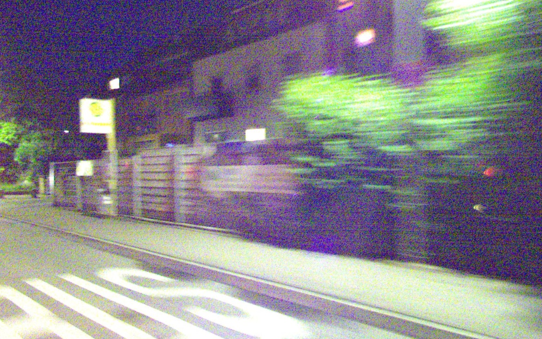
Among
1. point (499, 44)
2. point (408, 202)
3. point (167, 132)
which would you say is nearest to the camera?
point (499, 44)

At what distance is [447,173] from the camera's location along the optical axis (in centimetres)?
542

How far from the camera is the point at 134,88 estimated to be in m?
31.1

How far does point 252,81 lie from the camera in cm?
2060

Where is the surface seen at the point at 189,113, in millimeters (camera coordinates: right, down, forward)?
(-4263, -2871, 21901)

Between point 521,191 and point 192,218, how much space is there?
279 inches

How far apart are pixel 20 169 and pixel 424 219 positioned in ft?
98.0

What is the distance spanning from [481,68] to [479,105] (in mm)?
712

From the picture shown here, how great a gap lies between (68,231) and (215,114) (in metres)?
11.6

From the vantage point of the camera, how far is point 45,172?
26957 millimetres

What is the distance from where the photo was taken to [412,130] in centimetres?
555

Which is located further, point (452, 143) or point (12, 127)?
point (12, 127)

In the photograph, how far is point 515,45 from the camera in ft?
14.8

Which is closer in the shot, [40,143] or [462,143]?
[462,143]

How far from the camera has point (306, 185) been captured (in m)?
7.17

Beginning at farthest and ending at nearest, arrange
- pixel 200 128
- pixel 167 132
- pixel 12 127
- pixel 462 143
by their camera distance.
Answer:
pixel 12 127, pixel 167 132, pixel 200 128, pixel 462 143

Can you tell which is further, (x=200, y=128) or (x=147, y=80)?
(x=147, y=80)

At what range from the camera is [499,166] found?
16.4 feet

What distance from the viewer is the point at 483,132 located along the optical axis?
509cm

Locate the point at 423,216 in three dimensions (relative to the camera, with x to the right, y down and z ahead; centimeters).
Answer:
(215, 64, 565)

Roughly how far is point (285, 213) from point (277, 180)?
0.63 metres

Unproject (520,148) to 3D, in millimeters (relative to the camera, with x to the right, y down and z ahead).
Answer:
(3010, -243, 4762)

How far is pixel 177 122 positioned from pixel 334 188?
67.4ft
